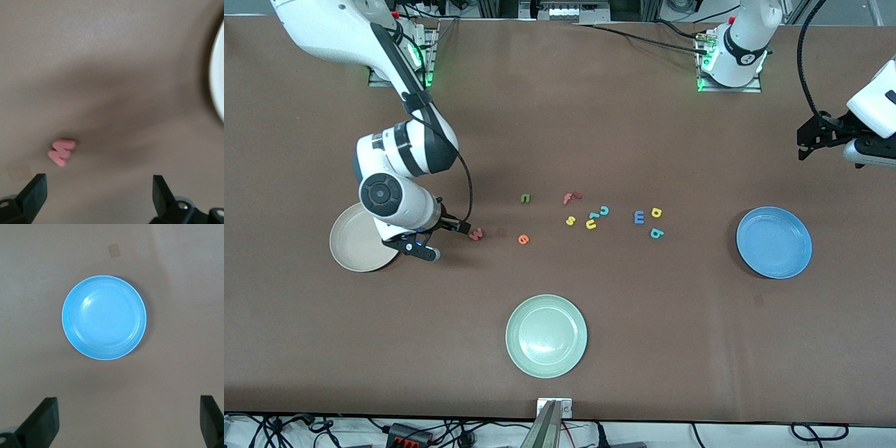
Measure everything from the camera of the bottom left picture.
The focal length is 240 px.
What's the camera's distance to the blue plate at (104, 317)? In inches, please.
around 22.6in

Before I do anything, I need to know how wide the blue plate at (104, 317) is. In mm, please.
around 199mm

